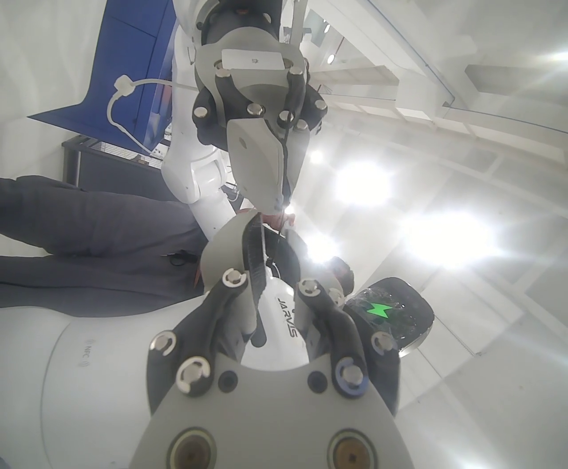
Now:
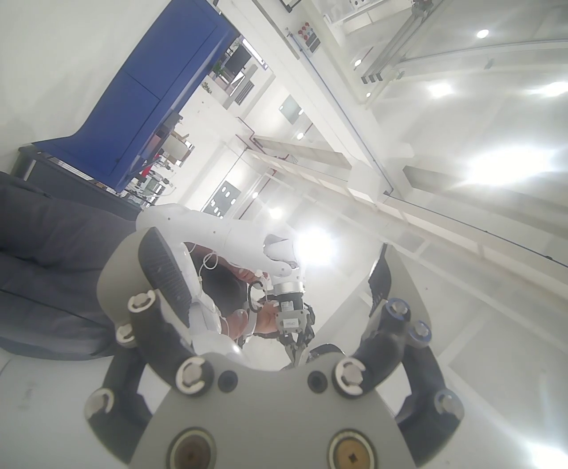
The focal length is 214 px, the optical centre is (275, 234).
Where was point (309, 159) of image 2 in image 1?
[345, 84]
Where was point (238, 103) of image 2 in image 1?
hidden
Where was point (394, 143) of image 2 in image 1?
[450, 39]
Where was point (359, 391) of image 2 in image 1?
on the gripper
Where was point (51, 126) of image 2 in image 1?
[51, 92]
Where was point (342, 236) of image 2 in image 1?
[394, 168]
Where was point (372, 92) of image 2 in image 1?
out of view
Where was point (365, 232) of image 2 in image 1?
[422, 157]
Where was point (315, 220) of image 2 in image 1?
[361, 155]
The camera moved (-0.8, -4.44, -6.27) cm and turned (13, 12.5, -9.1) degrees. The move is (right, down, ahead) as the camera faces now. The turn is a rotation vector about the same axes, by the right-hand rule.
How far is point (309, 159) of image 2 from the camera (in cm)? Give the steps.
Match in image 1: (345, 84)
Lens distortion: small
With the camera's turn undone = (345, 84) rotated by (-13, -12.5, 9.1) degrees = (307, 160)
Disparity in x = 307 - 309 = -2 px, too small to triangulate
Depth ≈ 742.9 cm
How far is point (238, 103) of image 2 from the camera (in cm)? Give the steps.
Match in image 1: hidden, so can't triangulate
Depth ≈ 703.4 cm
